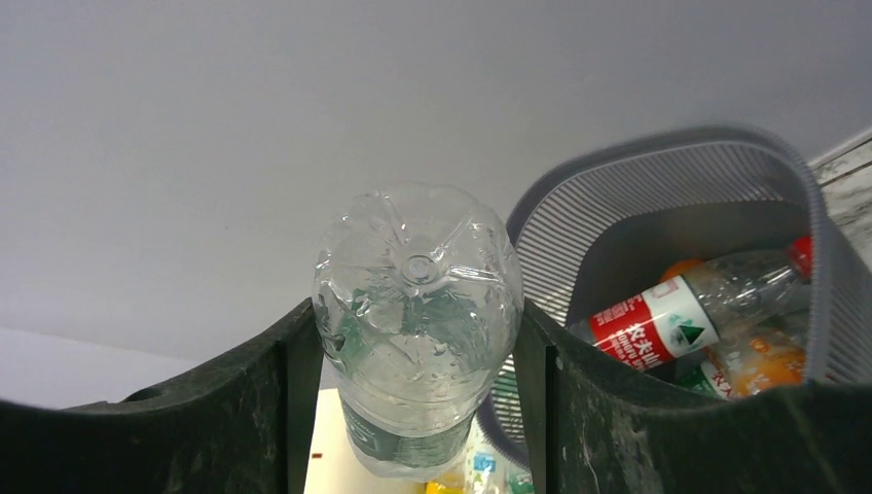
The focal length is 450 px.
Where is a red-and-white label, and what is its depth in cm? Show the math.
Location: (649, 329)
Edge pixels: (636, 295), (666, 360)
Size in the image = sqrt((666 - 636)^2 + (360 - 295)^2) = 72 px
Real size: about 5.9 cm
Depth = focal length * real size / size in the image = 450 * 5.9 / 72 = 36.9 cm
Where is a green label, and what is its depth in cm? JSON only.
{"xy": [425, 452], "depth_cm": 15.6}
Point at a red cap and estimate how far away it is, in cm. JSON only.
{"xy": [800, 249], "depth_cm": 34.6}
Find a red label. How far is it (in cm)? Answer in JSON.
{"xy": [622, 324], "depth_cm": 38.2}
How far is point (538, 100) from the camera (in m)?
0.425
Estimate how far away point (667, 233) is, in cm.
42.3
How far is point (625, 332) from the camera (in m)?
0.378
